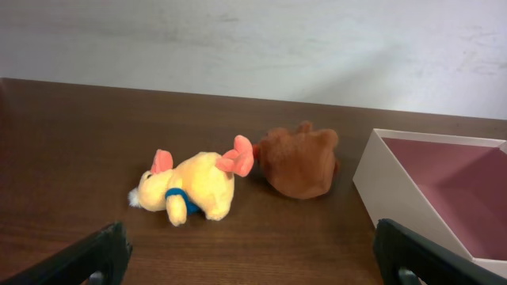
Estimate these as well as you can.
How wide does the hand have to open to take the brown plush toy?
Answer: 3.8 in
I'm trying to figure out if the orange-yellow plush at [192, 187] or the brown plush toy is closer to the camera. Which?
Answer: the orange-yellow plush
